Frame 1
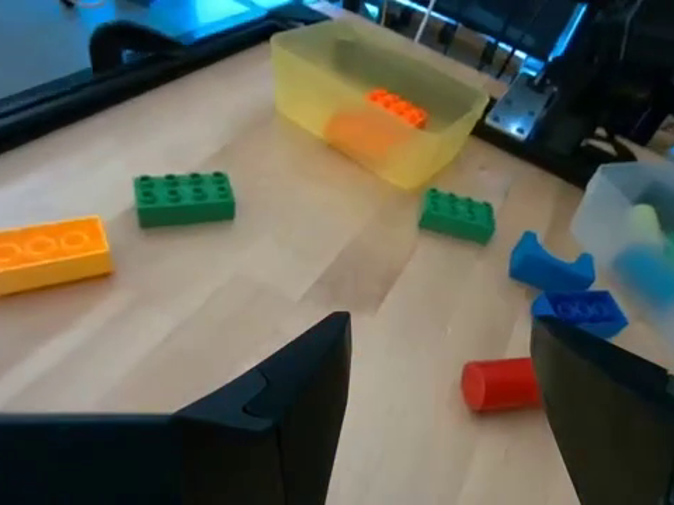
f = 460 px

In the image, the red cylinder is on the right.
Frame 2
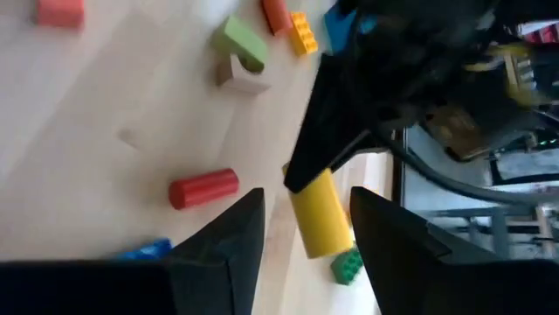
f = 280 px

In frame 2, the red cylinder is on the left.
